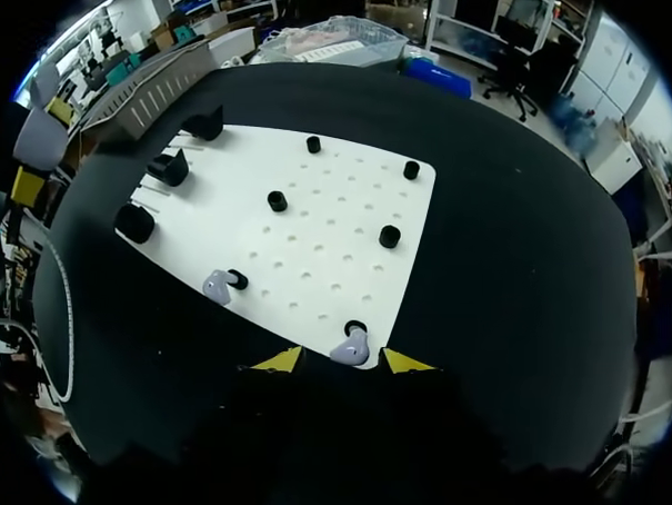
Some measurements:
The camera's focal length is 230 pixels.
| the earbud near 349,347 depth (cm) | 9.6 |
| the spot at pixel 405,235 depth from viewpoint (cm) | 15.1 |
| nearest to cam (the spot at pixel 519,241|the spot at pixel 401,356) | spot at pixel 401,356 |
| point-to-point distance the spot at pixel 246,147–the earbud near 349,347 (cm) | 19.3 |
